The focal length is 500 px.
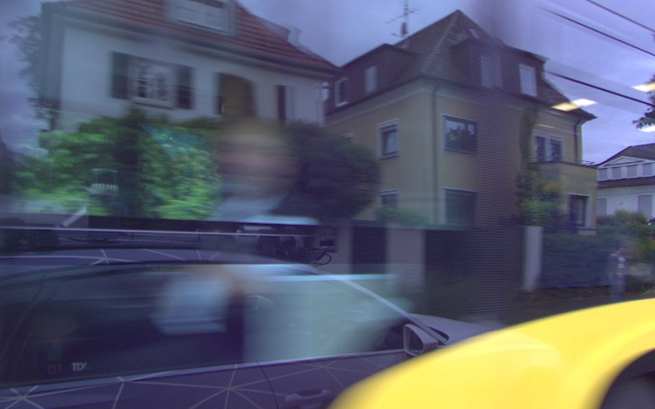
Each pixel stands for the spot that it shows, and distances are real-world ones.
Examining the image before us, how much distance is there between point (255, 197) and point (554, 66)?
3.59 ft

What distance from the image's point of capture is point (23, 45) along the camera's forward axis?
1.01 m

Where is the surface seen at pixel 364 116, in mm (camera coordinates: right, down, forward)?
(126, -282, 1716)

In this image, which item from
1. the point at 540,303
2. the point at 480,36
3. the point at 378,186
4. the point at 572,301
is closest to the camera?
the point at 480,36

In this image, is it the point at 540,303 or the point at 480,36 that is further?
the point at 540,303

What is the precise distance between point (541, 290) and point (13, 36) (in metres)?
2.27

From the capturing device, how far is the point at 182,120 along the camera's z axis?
1.03 m

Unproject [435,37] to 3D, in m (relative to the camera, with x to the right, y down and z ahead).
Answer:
(0.28, -0.42, 1.36)

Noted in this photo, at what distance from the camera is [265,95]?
4.72 feet

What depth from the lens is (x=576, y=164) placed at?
589cm

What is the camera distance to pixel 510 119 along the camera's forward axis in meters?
1.73

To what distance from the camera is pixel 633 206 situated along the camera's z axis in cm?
690

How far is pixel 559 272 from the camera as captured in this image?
2336 mm

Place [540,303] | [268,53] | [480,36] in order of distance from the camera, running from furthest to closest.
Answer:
[540,303]
[480,36]
[268,53]

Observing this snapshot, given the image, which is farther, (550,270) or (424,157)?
(550,270)

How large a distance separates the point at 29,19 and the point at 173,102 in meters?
0.34

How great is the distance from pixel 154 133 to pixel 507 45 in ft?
4.02

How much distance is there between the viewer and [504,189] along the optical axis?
1580 millimetres

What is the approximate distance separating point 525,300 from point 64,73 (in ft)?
6.82

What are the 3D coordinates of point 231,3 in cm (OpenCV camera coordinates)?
(-22, -45, 119)

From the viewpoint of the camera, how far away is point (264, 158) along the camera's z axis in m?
1.67

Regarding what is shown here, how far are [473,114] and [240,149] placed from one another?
74 centimetres
